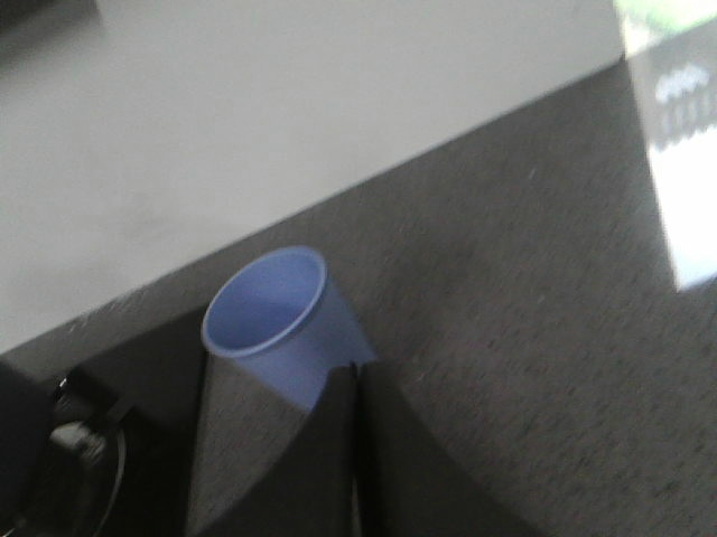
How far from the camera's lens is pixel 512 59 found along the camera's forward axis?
51.1cm

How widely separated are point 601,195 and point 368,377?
1.237 ft

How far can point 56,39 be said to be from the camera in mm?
461

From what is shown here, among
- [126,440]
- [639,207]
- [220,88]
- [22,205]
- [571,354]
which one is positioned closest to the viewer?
[571,354]

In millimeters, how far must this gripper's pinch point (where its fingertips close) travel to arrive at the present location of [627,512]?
210

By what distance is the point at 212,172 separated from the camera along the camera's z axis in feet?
1.800

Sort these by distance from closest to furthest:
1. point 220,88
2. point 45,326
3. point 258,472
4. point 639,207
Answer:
point 258,472
point 639,207
point 220,88
point 45,326

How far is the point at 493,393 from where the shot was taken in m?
0.336

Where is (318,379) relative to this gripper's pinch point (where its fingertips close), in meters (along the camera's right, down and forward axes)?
(-0.024, 0.038, 0.194)

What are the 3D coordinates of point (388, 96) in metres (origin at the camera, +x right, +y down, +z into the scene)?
(0.031, -0.150, 0.520)

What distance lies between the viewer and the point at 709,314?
1.035ft

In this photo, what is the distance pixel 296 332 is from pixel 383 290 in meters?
0.171

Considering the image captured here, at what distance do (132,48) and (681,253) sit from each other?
44.8cm

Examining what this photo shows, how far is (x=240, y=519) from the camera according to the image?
0.065 metres

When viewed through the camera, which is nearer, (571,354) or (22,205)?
(571,354)

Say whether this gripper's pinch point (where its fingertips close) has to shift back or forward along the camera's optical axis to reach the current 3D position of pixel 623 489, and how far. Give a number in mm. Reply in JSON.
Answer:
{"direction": "forward", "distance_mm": 152}

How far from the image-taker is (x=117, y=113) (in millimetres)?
503

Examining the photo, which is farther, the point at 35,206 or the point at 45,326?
the point at 45,326

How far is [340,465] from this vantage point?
76mm

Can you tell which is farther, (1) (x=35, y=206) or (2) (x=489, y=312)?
(1) (x=35, y=206)

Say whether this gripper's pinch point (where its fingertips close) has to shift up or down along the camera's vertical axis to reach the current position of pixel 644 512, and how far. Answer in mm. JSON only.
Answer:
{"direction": "down", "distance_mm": 87}

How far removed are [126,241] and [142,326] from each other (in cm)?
9.5

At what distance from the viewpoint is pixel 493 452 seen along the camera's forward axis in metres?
0.309

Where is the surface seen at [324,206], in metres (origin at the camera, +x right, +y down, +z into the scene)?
(-0.032, -0.052, 0.579)

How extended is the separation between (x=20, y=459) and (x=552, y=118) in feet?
1.663

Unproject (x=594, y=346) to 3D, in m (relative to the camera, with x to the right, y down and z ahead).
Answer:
(0.142, 0.054, 0.331)

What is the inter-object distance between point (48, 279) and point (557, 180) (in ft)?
1.752
